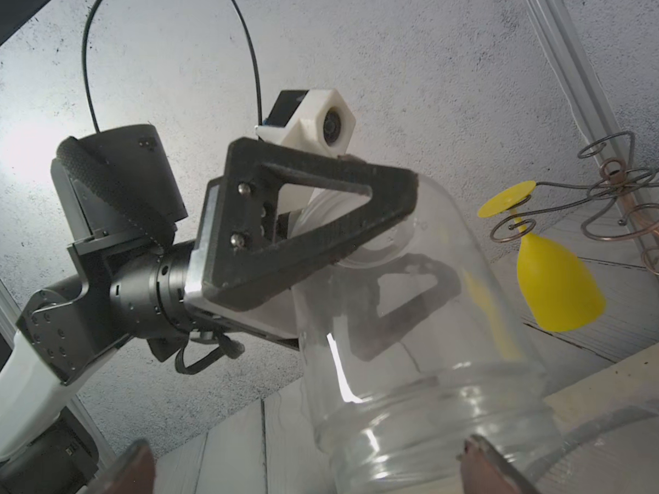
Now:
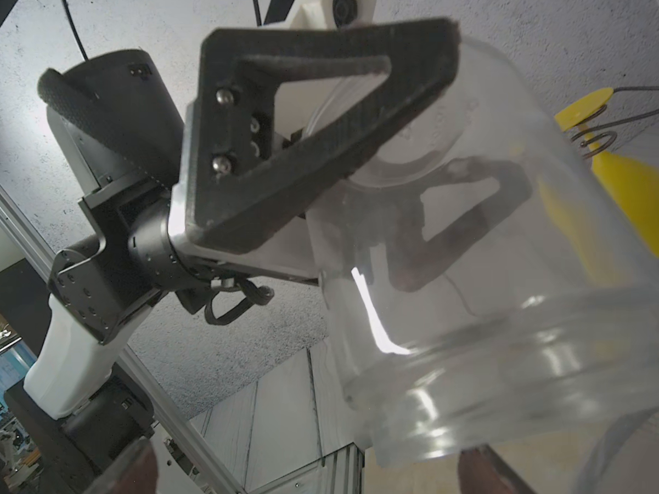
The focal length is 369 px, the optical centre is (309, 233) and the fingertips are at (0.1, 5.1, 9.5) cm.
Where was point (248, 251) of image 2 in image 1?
[245, 310]
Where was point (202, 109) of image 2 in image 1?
[225, 195]
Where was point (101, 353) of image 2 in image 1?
[60, 394]
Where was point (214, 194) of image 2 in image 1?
[231, 263]
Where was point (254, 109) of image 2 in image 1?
[264, 200]
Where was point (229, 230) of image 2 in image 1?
[238, 292]
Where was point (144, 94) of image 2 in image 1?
[149, 163]
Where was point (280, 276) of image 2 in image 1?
[258, 333]
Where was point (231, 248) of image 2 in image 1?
[234, 306]
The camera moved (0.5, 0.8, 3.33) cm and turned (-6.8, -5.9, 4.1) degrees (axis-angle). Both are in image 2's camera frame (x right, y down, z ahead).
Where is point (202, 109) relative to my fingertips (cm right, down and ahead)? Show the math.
In image 1: (225, 195)
Lens distortion: small, but non-square pixels can throw off triangulation
Estimated depth ≈ 10.4 cm
Right of the camera ≈ -3.0 cm
Down from the camera ≈ -3.3 cm
Offset = (right, down, depth) - fingertips = (-3.0, -3.3, 10.4) - (0.1, 5.1, 9.5) = (-3.1, -8.4, 0.9) cm
Between the fingers? no
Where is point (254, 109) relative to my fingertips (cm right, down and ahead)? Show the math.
In image 1: (264, 200)
Lens distortion: small, but non-square pixels can throw off triangulation
Estimated depth ≈ 10.8 cm
Right of the camera ≈ -1.6 cm
Down from the camera ≈ -3.4 cm
Offset = (right, down, depth) - fingertips = (-1.6, -3.4, 10.8) - (0.1, 5.1, 9.5) = (-1.7, -8.5, 1.3) cm
Between the fingers? no
